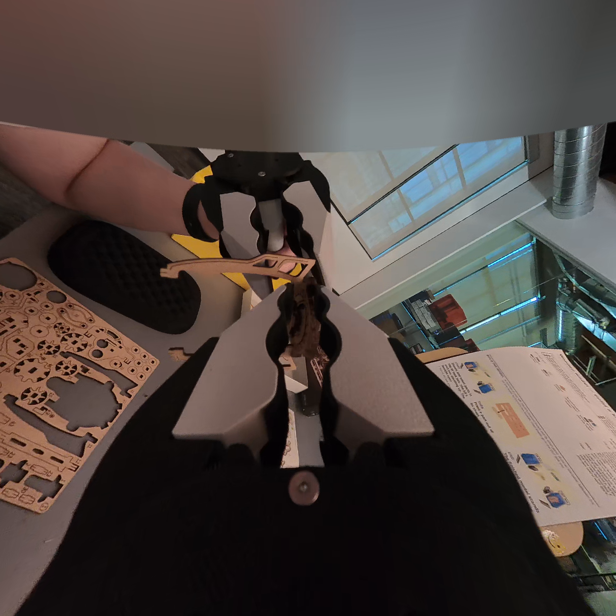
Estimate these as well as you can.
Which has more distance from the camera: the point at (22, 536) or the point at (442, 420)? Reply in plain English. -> The point at (22, 536) lies farther out.
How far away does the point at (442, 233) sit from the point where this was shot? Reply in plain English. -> Depth: 348.1 cm.
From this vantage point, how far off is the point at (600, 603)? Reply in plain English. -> Roughly 370.7 cm.
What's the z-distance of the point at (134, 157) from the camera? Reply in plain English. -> Its depth is about 31.5 cm.
